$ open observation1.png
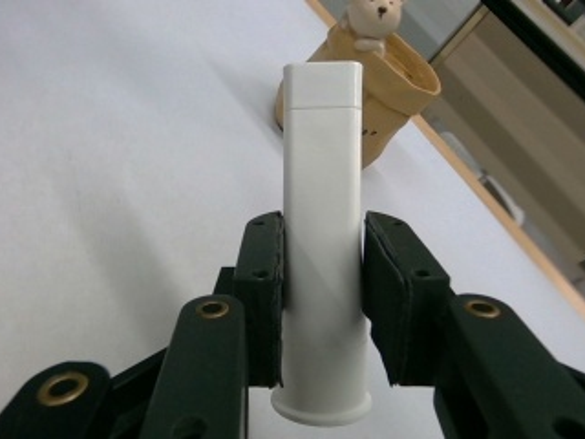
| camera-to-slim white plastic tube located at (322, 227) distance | 8.2 centimeters |
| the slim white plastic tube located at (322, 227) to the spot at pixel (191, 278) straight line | 9.9 centimeters |
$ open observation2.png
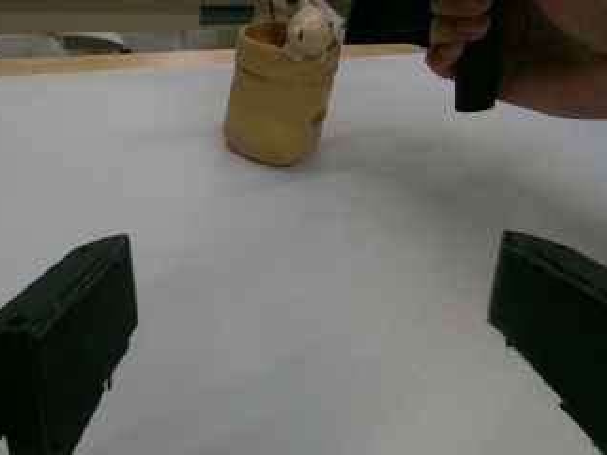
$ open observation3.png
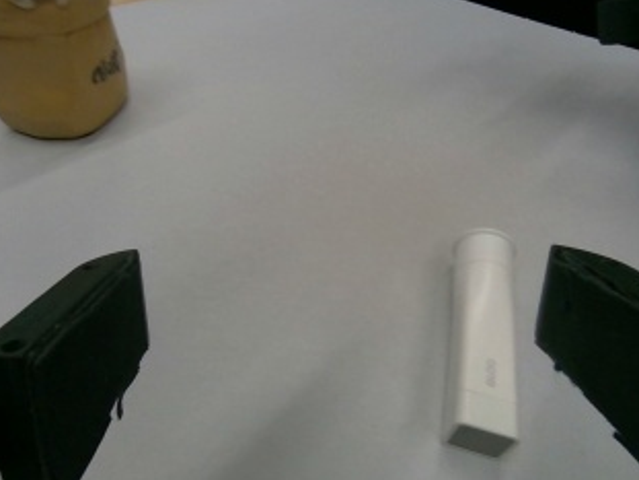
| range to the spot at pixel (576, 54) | 41.5 centimeters |
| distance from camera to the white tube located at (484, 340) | 16.1 centimeters |
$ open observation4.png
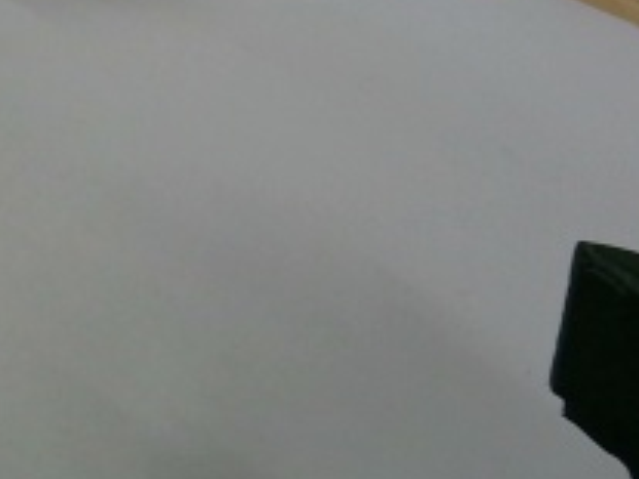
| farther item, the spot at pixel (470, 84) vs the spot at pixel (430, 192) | The spot at pixel (470, 84) |
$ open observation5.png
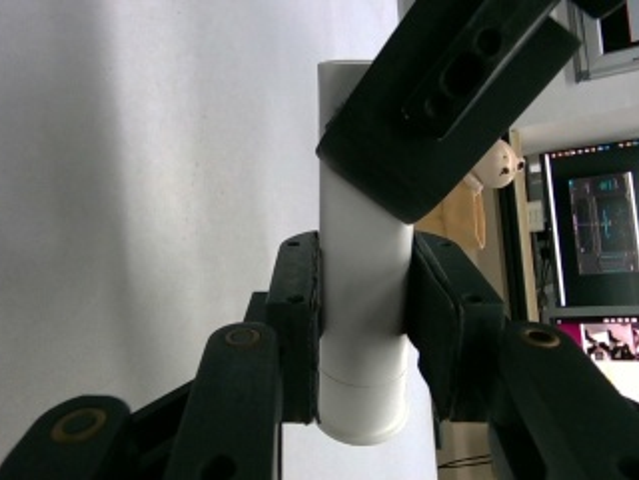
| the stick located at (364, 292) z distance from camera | 8.5 centimeters |
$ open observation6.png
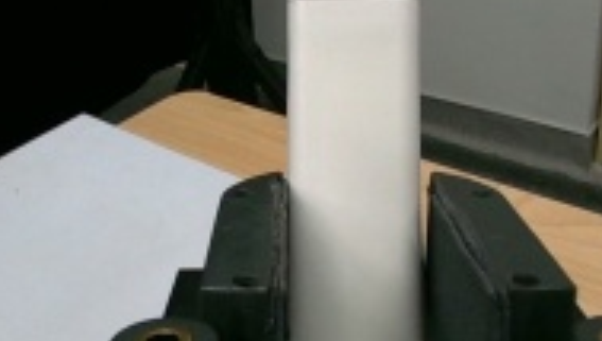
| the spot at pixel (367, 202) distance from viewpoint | 8.4 centimeters |
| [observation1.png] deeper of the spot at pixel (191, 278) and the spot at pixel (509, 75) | The spot at pixel (509, 75) |
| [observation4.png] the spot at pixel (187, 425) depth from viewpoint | 14.7 centimeters |
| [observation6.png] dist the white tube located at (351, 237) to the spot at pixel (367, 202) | 0.5 centimeters |
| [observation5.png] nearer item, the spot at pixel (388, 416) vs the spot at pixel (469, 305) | The spot at pixel (469, 305) |
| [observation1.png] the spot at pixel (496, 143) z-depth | 128.9 centimeters |
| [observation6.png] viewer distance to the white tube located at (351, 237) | 8.4 centimeters |
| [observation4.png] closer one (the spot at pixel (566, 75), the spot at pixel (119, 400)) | The spot at pixel (119, 400) |
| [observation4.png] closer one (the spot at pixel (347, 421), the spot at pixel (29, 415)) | The spot at pixel (29, 415) |
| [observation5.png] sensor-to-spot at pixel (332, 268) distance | 8.5 centimeters |
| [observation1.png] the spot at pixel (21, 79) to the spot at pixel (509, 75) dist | 135.0 centimeters |
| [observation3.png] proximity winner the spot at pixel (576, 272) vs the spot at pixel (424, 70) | The spot at pixel (576, 272) |
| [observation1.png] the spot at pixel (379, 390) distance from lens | 18.4 centimeters |
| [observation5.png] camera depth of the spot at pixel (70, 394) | 10.3 centimeters |
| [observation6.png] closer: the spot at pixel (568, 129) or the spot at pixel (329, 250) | The spot at pixel (329, 250) |
